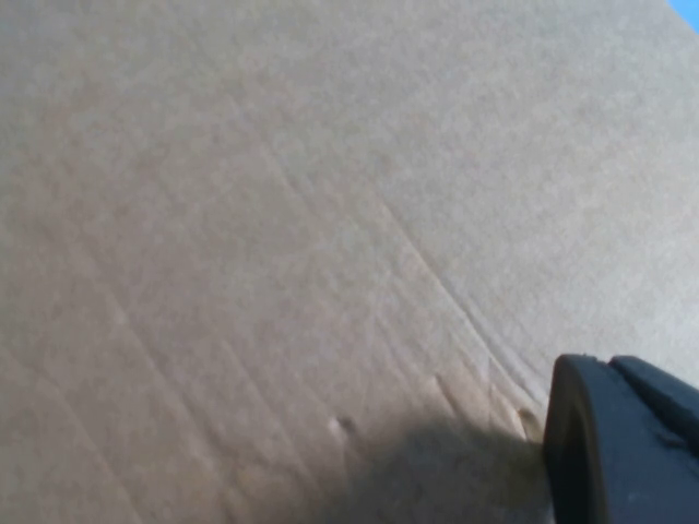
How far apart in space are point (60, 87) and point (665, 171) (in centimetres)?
15.4

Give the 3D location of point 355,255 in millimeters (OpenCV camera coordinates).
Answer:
(1, -2, 121)

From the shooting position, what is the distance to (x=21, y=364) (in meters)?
0.087

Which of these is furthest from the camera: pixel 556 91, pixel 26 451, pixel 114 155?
pixel 556 91

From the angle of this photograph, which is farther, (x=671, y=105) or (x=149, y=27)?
(x=671, y=105)

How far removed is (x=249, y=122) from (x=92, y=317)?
52 millimetres

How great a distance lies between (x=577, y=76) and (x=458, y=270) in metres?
0.096

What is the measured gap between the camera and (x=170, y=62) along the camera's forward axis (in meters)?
0.129

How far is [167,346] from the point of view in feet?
0.318

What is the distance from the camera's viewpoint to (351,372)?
4.23 inches

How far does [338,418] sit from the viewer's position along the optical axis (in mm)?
102

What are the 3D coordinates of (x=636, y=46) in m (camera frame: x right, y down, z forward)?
(0.093, -0.073, 0.220)

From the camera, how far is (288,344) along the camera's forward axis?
0.106 m

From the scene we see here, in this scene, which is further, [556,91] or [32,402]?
[556,91]

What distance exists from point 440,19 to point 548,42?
1.52 inches

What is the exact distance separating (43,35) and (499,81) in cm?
10.9

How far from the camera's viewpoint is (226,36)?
0.140 m

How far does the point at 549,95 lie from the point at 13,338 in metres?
0.147

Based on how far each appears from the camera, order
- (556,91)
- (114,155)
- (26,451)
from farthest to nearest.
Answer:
(556,91) > (114,155) > (26,451)

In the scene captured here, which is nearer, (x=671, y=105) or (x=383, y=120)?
(x=383, y=120)

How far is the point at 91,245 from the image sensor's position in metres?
0.101

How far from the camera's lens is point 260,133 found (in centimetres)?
12.9

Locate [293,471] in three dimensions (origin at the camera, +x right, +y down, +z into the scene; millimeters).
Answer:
(-8, 29, 94)
